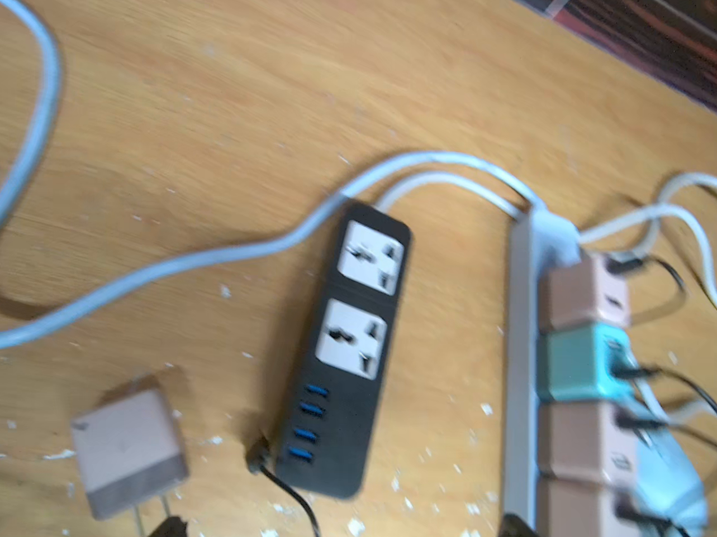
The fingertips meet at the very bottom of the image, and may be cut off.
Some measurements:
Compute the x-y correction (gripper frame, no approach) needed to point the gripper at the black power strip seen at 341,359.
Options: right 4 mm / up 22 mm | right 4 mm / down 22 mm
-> right 4 mm / down 22 mm
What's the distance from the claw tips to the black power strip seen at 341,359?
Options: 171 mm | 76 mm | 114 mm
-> 114 mm
